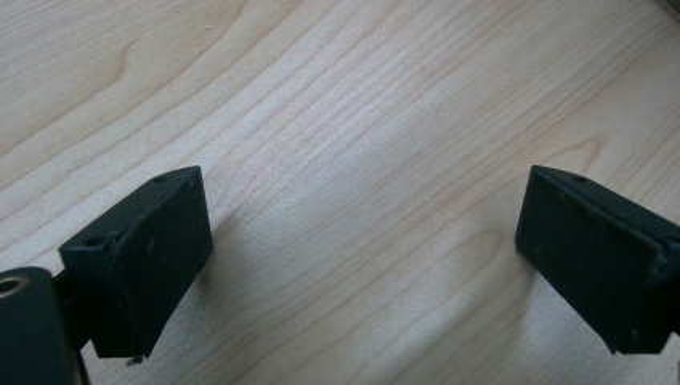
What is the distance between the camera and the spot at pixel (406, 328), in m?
About 0.090 metres
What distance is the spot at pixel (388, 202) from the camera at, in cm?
About 10.4 centimetres
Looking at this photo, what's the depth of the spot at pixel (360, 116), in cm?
About 11.5 centimetres
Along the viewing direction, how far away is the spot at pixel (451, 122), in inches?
About 4.5 inches
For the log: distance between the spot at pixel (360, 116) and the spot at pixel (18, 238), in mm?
About 107 millimetres
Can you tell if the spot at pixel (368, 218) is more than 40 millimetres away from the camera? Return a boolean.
True
